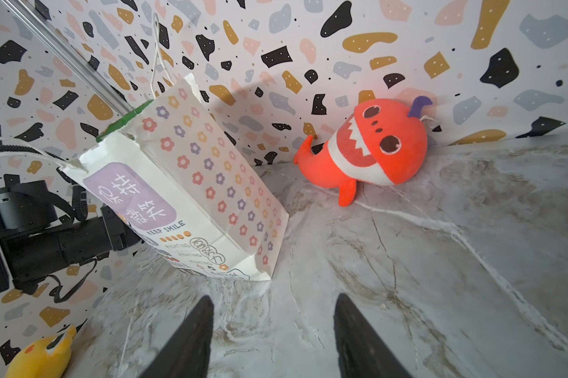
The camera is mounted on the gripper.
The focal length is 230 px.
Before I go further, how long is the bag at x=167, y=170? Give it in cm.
about 24.1 cm
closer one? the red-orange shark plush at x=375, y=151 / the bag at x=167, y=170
the bag
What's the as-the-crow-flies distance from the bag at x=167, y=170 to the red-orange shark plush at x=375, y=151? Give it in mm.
about 248 mm
